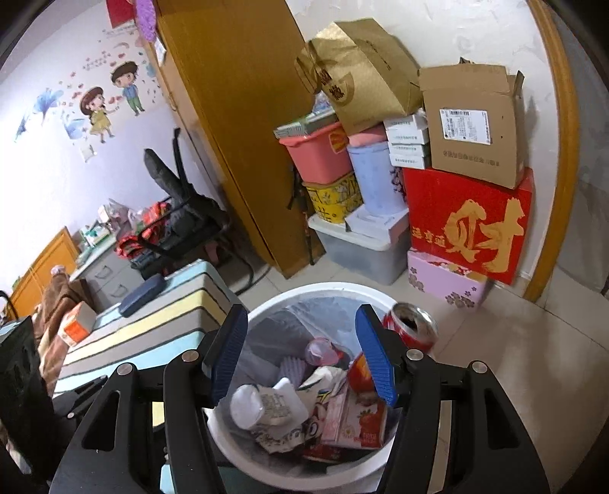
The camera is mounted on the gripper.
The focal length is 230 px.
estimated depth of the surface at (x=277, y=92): 0.765 m
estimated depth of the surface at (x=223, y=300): 0.467 m
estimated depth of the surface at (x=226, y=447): 0.158 m
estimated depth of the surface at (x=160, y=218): 0.810 m
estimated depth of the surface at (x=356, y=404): 0.176 m
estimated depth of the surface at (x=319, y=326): 0.320 m
